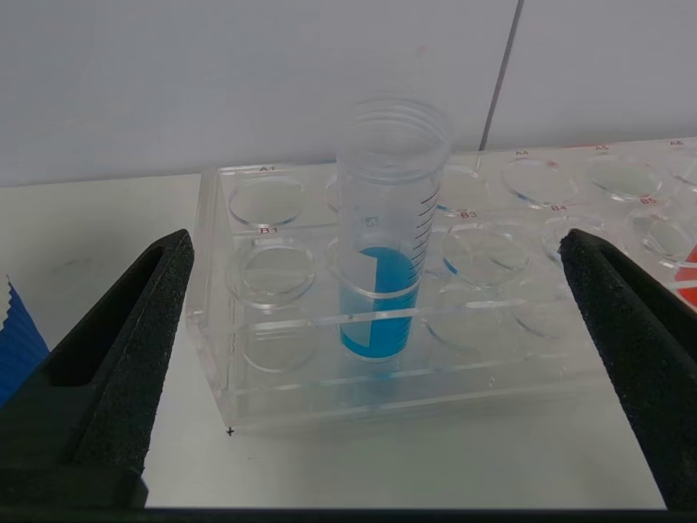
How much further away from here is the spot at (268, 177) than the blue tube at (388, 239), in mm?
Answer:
I'd say 58 mm.
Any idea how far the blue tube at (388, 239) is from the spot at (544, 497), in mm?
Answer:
roughly 132 mm
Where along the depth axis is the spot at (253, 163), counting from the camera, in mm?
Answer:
About 312 mm.
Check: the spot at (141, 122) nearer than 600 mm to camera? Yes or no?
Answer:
yes
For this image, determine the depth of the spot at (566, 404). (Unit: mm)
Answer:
Roughly 215 mm from the viewpoint.
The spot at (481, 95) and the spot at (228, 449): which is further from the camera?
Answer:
The farther one is the spot at (481, 95).
